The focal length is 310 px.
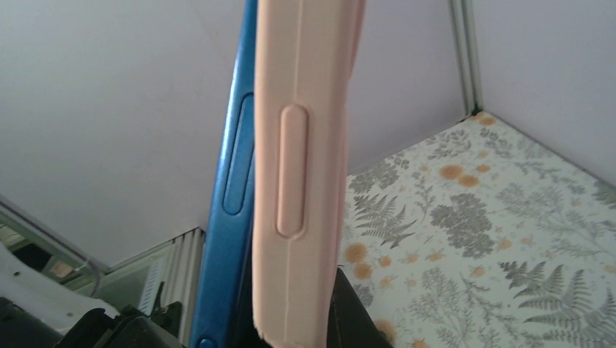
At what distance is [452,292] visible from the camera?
0.428m

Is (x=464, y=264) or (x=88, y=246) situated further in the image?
(x=88, y=246)

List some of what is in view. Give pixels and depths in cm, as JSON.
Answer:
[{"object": "pink case", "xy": [301, 182], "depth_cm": 4.2}]

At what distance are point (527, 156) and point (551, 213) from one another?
0.425 feet

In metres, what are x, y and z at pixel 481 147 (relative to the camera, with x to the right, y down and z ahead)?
(0.332, -0.057, 0.599)

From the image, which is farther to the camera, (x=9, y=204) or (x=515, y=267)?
(x=9, y=204)

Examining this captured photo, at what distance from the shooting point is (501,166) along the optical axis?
547mm

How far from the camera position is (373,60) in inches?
24.52

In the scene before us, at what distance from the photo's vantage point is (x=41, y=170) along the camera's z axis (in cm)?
63.4

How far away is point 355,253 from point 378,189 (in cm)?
15.1

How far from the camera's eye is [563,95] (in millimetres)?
462

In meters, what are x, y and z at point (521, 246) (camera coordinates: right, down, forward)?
(0.297, 0.098, 0.433)

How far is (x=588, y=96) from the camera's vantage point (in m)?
0.423

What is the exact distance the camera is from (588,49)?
1.280 ft

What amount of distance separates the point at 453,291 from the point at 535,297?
93mm

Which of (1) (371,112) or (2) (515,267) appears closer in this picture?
(2) (515,267)

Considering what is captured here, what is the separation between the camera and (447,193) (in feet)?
1.812

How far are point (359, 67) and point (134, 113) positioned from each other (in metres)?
0.452
